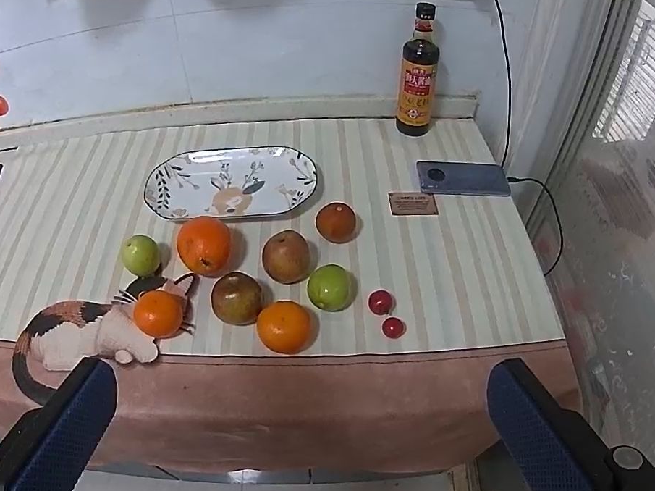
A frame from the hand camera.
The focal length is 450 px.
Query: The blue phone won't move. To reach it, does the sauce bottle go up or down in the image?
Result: Down.
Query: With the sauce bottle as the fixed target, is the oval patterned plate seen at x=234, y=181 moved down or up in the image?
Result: Up.
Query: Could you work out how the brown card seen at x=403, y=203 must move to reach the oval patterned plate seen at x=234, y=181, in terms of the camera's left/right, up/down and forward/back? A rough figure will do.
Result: 268 mm to the left, then 38 mm up, then 36 mm forward.
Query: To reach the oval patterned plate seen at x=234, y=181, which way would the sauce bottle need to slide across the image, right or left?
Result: Left.
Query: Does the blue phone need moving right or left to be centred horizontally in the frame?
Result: Left.
